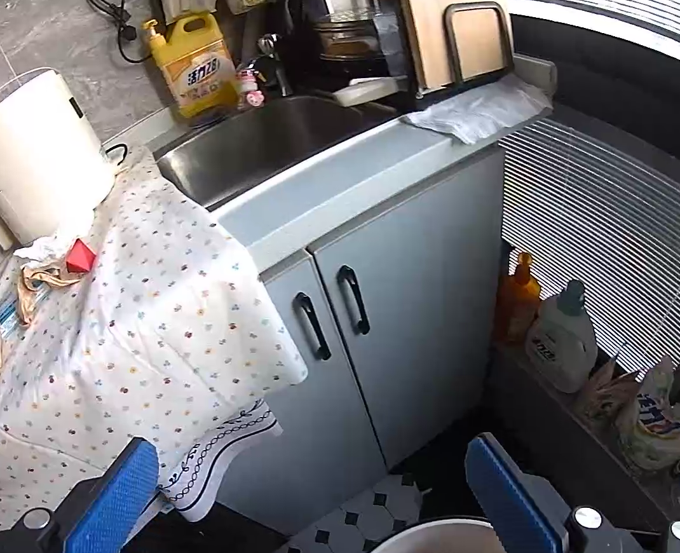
> Which is nearer in depth, pixel [470, 101] or pixel [260, 449]?
pixel [470, 101]
> From the camera's point of view, which is nearer: pixel [333, 269] or pixel [389, 403]?
pixel [333, 269]
> Which has the lower depth value, pixel [182, 220] or pixel [543, 124]?
pixel [182, 220]
> Measure pixel [470, 101] to pixel [182, 220], straight line. Measure in cm. A rough figure will do. Just the number.
41
